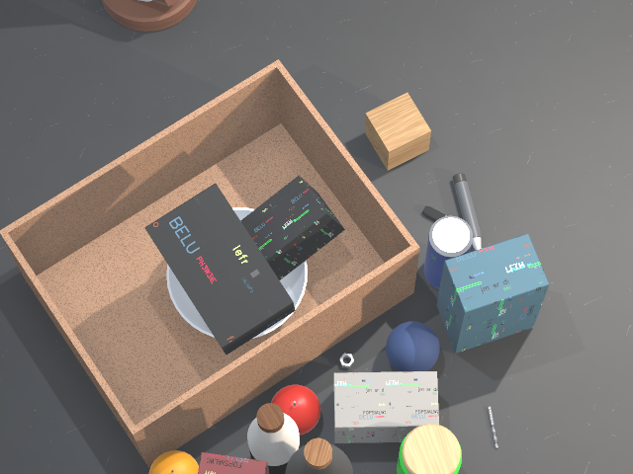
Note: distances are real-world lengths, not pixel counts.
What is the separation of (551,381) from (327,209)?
1.164ft

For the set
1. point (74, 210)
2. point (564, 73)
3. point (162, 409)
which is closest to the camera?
point (162, 409)

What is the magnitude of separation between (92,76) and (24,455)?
0.522 m

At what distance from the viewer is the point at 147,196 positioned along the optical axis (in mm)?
2131

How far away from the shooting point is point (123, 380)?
207.8cm

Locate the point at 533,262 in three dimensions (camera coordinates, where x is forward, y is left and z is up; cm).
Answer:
(194.9, -25.5, -3.0)

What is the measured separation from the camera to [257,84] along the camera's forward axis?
6.725 ft

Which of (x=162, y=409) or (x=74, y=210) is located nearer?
(x=162, y=409)

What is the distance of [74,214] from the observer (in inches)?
80.42

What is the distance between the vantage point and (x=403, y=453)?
193.5 centimetres

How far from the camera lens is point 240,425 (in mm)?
2059

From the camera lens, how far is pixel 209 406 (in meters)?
1.977

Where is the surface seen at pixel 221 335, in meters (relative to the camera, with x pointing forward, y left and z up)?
(1.913, 0.110, -0.113)

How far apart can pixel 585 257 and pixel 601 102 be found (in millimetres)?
222

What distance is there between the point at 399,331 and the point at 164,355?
29.9 cm

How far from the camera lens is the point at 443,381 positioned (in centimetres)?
207.6

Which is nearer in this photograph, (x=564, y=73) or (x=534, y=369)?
(x=534, y=369)
